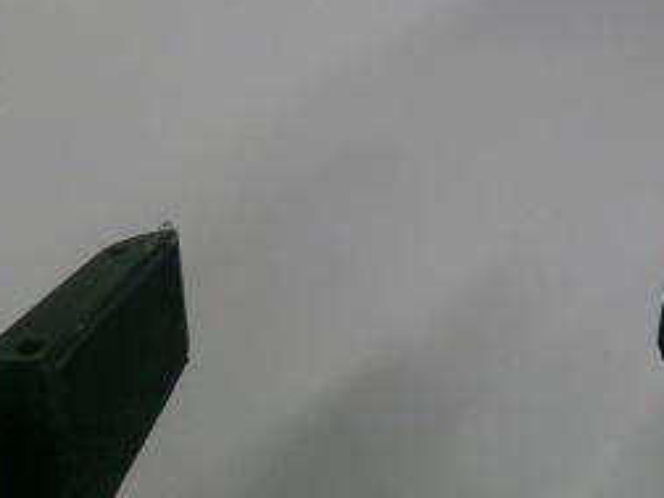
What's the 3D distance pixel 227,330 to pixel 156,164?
71 millimetres

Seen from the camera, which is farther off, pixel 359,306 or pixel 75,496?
pixel 359,306

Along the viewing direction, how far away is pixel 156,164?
197 millimetres

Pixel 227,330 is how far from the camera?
160 millimetres

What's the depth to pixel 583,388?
140 millimetres

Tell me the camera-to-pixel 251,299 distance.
164 millimetres

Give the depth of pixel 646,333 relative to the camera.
146 millimetres

